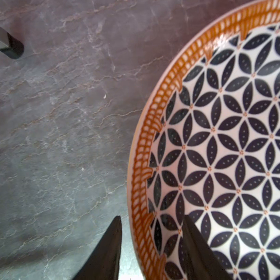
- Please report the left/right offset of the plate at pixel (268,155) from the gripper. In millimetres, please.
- 90 millimetres right
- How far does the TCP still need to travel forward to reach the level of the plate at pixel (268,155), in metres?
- ~0.037 metres
